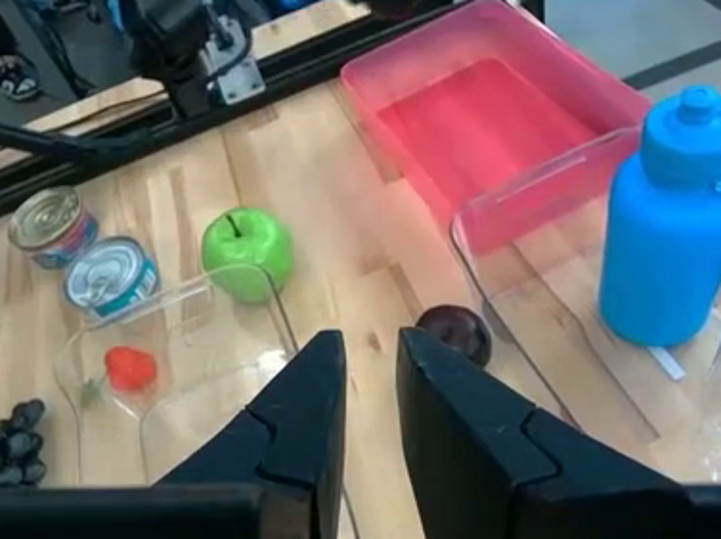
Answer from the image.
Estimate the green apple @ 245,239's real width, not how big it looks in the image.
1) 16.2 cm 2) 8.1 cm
2) 8.1 cm
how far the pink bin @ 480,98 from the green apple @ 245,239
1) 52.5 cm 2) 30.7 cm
2) 30.7 cm
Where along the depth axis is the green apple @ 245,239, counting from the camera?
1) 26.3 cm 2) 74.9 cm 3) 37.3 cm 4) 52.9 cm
4) 52.9 cm
